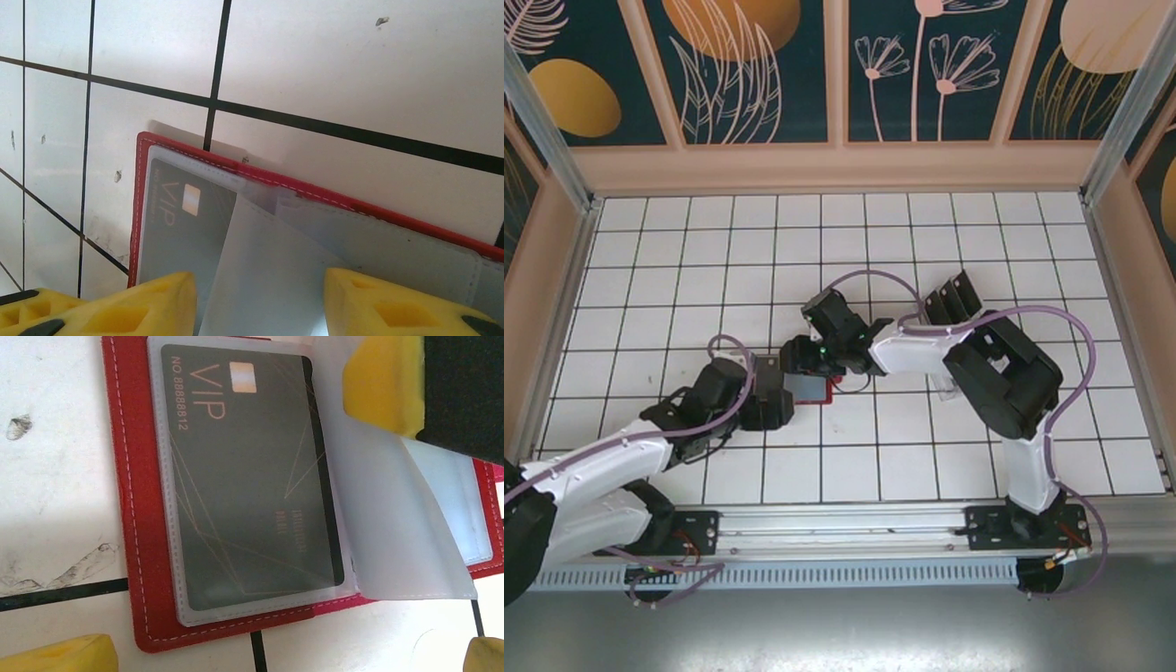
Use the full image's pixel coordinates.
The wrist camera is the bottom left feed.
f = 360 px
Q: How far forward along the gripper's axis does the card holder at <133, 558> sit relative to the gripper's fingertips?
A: Approx. 0.022 meters.
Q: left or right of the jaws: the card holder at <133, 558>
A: Left for the card holder at <133, 558>.
